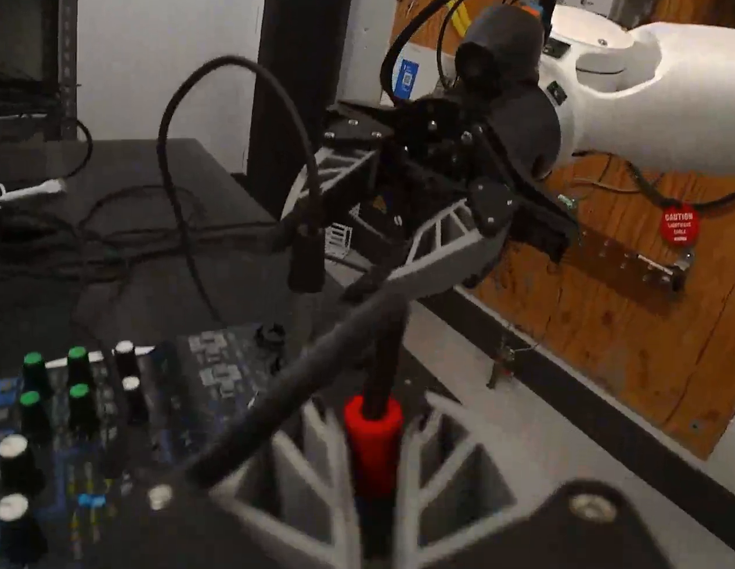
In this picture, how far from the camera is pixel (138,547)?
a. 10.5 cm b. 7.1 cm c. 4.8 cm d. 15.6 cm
b

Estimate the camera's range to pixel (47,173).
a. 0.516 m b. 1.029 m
a

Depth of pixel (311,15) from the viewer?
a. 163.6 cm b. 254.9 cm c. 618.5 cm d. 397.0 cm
a

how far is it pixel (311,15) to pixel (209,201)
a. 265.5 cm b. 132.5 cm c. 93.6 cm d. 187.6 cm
b

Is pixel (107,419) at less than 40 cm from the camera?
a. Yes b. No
a

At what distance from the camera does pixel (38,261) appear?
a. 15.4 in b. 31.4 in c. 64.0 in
a

